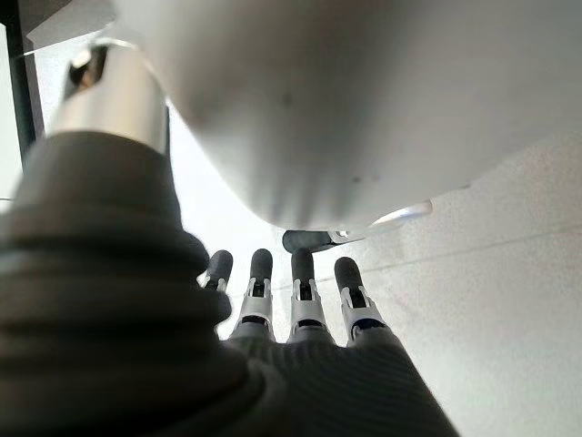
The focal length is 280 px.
Prompt: How far is the point at <513, 354> from me, looking through this camera?
Response: roughly 64.0 cm

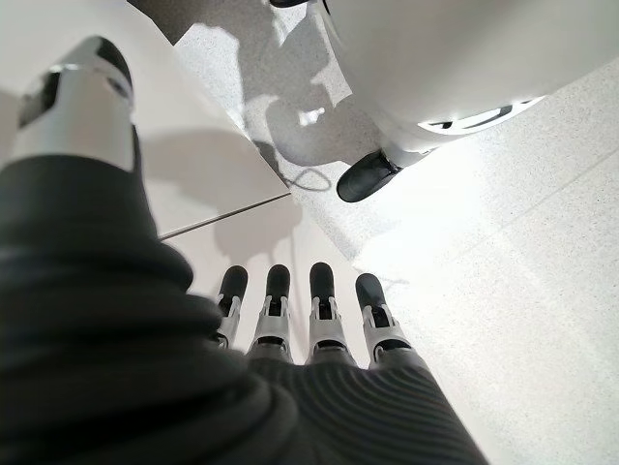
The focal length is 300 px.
Prompt: How far is the point at <603, 216> from me, looking through this camera?
Response: roughly 57.0 cm

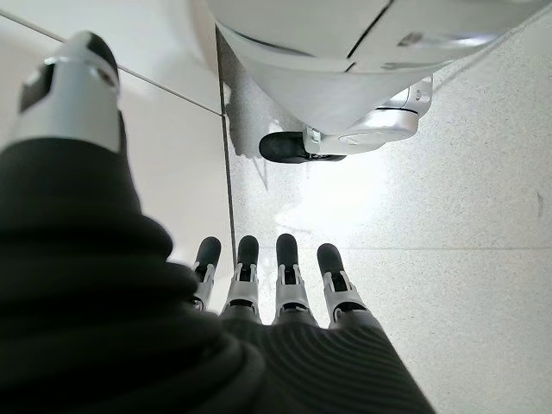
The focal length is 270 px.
Prompt: How far is the point at <234, 105> from me, looking through this camera?
Response: roughly 61.3 cm

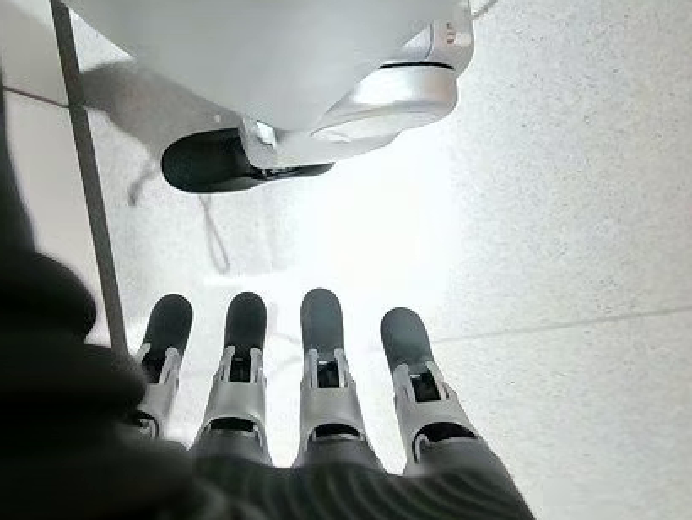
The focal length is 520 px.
Prompt: How far is the point at <652, 14> from me, looking through this camera?
Response: roughly 61.8 cm

